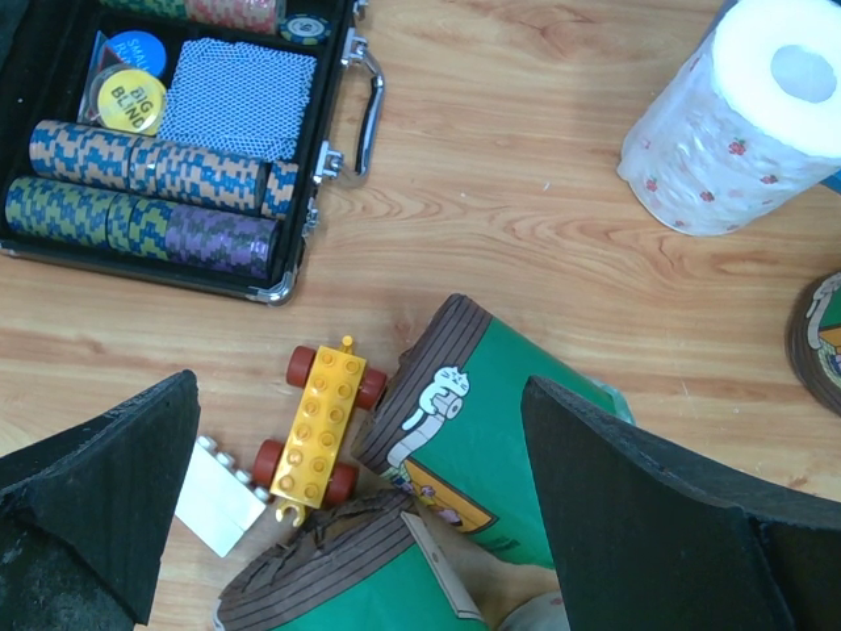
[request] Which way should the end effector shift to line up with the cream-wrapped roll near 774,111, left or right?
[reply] right
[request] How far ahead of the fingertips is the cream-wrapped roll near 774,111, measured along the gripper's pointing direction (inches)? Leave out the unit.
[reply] 8.3
